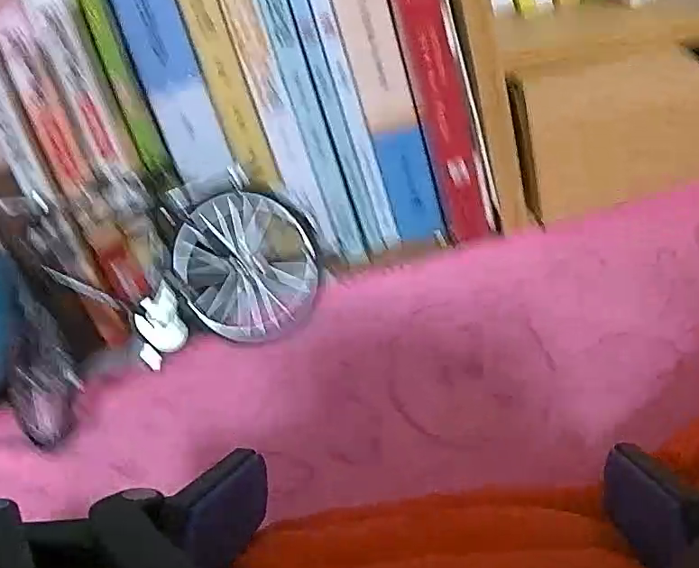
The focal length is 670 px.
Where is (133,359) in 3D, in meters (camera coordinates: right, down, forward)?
(-0.096, 0.032, 0.286)

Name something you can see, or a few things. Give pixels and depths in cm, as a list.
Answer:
- small model bicycle (242, 266): 28.5 cm
- pink blanket (530, 330): 24.0 cm

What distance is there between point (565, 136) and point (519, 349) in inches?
3.46

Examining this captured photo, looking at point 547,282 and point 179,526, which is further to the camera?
point 547,282

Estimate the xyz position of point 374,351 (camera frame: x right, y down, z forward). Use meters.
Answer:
(0.009, 0.026, 0.257)

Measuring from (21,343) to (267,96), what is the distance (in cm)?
14.8

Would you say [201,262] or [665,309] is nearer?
[665,309]

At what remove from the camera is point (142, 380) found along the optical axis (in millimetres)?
280

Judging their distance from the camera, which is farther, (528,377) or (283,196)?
(283,196)

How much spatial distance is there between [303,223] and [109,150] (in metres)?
0.092

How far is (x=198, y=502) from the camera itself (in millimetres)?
107

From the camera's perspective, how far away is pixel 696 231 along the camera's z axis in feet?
0.825

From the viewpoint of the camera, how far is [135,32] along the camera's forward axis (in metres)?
0.267

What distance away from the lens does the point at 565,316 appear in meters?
0.240

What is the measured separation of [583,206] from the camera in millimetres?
270

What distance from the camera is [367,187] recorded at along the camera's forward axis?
0.973 feet

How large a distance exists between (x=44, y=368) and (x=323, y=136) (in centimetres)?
15.5

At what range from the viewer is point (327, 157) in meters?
0.292
